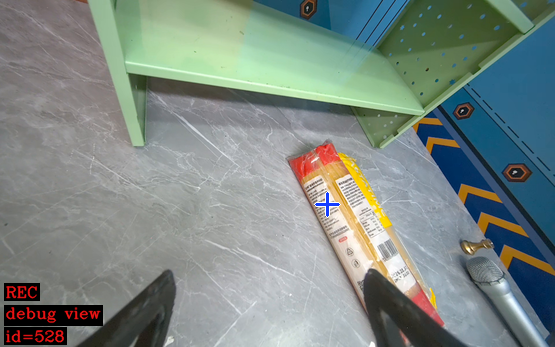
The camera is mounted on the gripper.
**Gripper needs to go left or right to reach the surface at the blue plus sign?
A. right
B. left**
A

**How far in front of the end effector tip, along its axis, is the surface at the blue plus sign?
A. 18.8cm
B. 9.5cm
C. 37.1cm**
A

